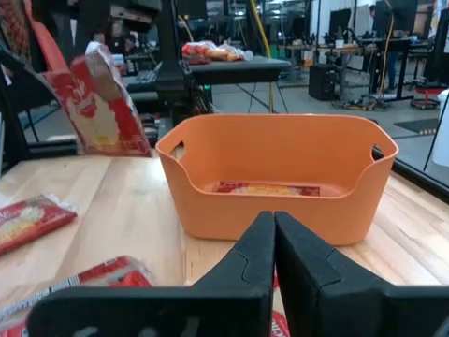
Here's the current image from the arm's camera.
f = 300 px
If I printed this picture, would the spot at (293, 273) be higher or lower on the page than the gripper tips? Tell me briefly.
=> The spot at (293, 273) is lower in the picture.
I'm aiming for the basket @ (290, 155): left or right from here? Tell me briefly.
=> Hmm, right.
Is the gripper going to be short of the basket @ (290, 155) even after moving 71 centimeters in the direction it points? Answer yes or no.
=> no
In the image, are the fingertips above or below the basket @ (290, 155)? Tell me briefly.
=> In the image, the fingertips are below the basket @ (290, 155).
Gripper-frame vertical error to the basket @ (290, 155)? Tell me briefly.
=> The gripper should go 9.5 centimeters down.
